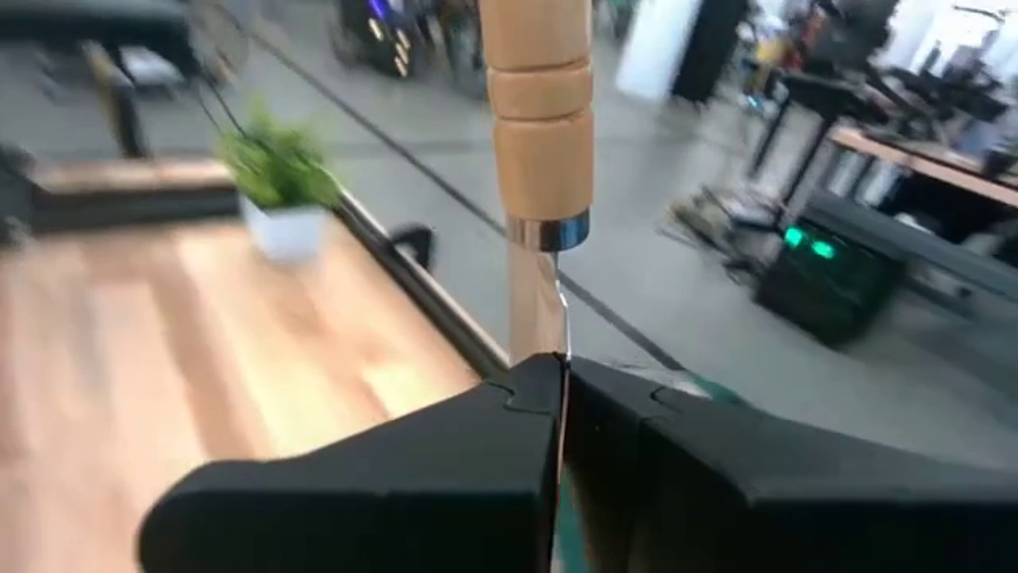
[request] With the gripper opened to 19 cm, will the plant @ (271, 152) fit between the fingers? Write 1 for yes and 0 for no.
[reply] 1
